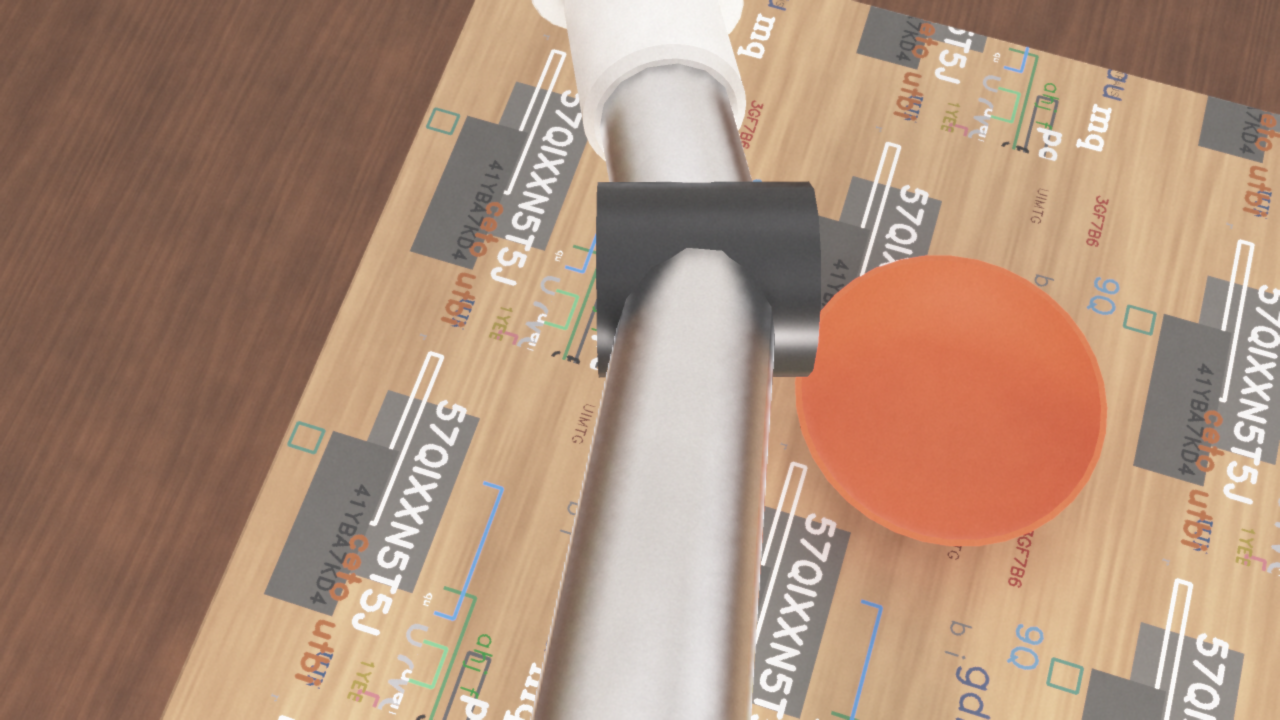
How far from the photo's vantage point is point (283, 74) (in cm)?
160.6

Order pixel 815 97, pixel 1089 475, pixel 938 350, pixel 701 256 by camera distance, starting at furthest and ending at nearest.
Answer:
1. pixel 815 97
2. pixel 938 350
3. pixel 1089 475
4. pixel 701 256

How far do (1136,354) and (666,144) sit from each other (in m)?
0.43

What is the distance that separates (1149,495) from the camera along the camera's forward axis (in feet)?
2.39

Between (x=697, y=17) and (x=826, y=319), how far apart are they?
0.30 m

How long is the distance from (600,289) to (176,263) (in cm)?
124.1

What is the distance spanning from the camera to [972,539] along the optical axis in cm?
67.8

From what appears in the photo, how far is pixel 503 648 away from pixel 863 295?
24.7 cm

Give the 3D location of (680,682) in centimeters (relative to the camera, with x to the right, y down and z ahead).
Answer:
(0.7, 5.6, 25.6)

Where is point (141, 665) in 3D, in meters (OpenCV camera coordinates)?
(-0.461, 0.283, 1.361)

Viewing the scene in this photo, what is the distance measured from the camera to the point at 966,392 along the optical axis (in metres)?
0.74

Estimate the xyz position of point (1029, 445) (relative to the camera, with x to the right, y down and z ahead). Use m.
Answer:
(0.193, 0.042, 0.728)

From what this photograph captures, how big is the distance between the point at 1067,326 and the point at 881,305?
91 mm

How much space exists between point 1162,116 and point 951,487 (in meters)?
0.25

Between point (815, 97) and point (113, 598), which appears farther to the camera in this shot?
point (113, 598)

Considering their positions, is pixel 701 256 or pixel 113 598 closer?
pixel 701 256

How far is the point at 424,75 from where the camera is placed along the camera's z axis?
63.26 inches

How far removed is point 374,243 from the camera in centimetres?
77.7

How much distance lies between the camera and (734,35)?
32.62 inches

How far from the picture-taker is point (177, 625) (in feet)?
4.51

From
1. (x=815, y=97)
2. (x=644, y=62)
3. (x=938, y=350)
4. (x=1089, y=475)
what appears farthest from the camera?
(x=815, y=97)

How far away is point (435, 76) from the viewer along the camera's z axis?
1.61m

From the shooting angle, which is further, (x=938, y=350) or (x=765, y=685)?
(x=938, y=350)
